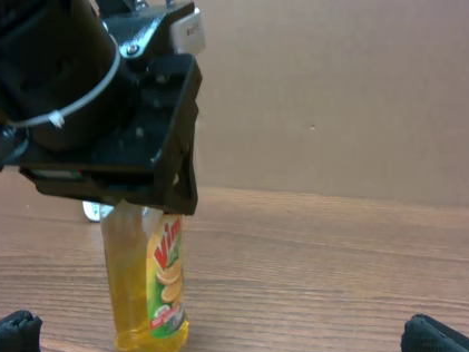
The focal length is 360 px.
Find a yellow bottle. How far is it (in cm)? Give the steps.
Location: (140, 232)
Edge pixels: (109, 287), (182, 283)
Size in pixels = √((182 − 109)² + (287 − 283)²) = 73 px
True size ≈ 4.6 cm
Distance = focal length × true size / size in pixels = 360 × 4.6 / 73 = 22.7 cm
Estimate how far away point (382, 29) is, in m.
0.505
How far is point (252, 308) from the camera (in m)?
0.369
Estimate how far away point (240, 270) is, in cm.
42.9
